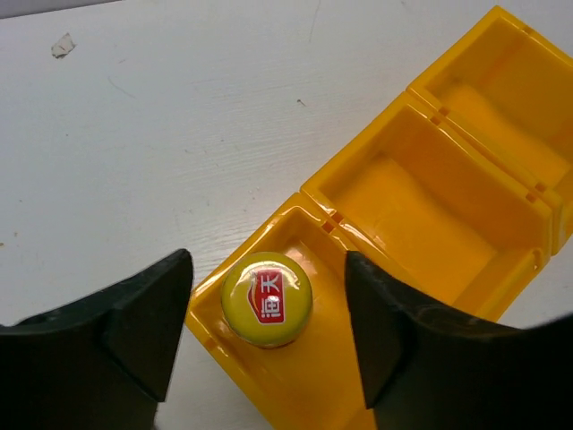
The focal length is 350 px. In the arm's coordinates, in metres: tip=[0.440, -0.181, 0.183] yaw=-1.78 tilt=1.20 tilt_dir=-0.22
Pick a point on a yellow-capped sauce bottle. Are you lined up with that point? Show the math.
Yellow-capped sauce bottle: at (265, 291)
Where the gripper would land if lowered vertically: (267, 257)
Gap right in the image ≈ 0.000 m
Gap up in the image ≈ -0.016 m
Image right, in the arm's axes = (cos(yaw), sin(yaw)) = (cos(-1.78), sin(-1.78)) = (-0.208, -0.978)
Image up, in the arm's axes = (-sin(yaw), cos(yaw)) = (0.978, -0.208)
Move = gap right × image right + gap up × image up = 0.000 × (-0.208, -0.978) + (-0.016) × (0.978, -0.208) = (-0.016, 0.003) m
Goal = tip + move = (0.440, -0.181) + (-0.016, 0.003) = (0.424, -0.178) m
Distance to move = √((-0.016)² + 0.003²) = 0.016 m
Lined up (within 0.02 m)? 0.016 < 0.02, so yes
